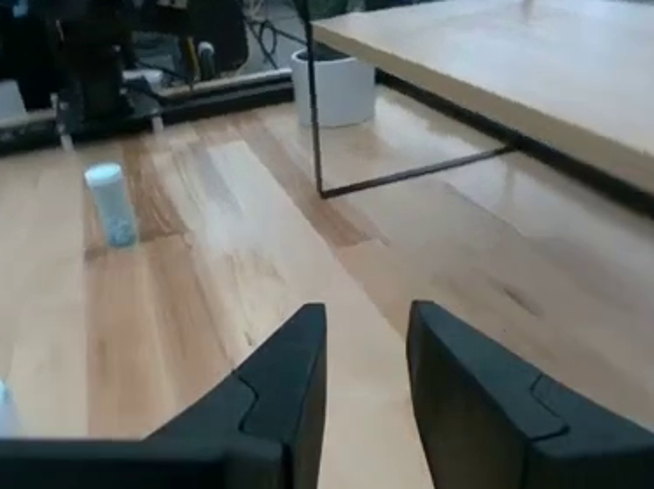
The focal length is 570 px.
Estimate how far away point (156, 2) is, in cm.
51.2
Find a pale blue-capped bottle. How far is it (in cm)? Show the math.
Location: (104, 175)
Edge pixels: (100, 165), (126, 244)
Size in the image = sqrt((126 - 100)**2 + (244 - 165)**2) = 83 px
Physical size ~ 6.6 cm
Distance = focal length * physical size / size in the image = 570 * 6.6 / 83 = 45.3 cm
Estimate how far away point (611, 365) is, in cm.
29.5
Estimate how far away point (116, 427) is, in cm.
28.4
